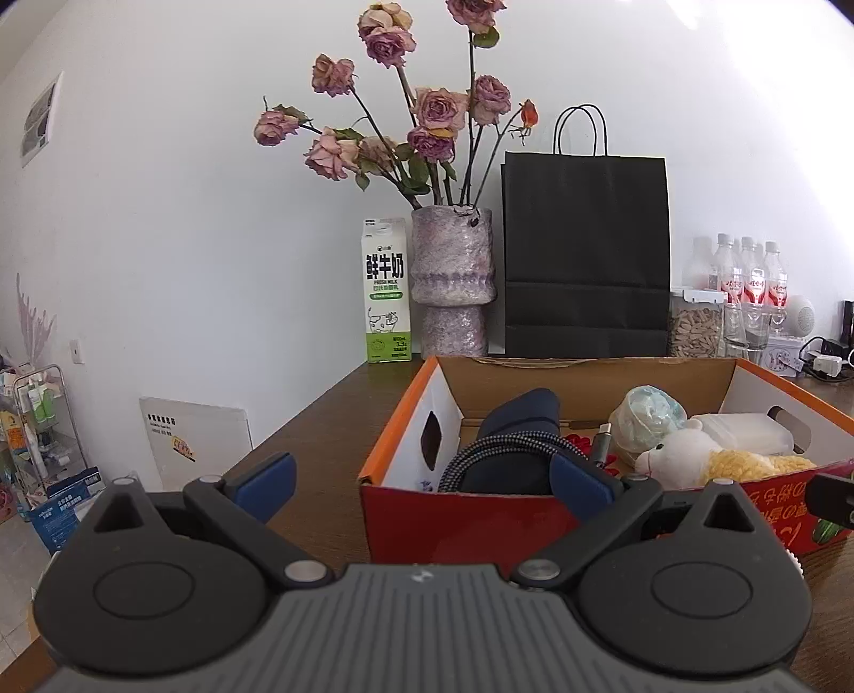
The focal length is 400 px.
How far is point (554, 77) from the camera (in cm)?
55.7
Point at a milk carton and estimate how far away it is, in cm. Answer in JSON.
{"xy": [384, 268], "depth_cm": 61.5}
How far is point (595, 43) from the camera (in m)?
0.52
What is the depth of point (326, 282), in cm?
74.4
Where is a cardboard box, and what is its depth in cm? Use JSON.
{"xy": [413, 523], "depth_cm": 16.0}
